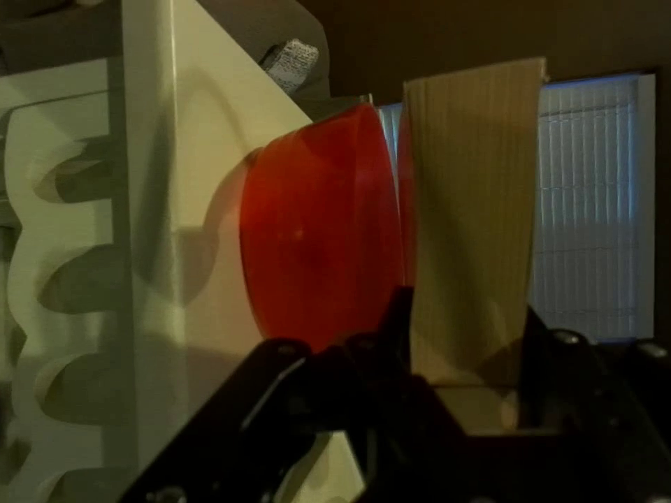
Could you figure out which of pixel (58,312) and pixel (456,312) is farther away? pixel (58,312)
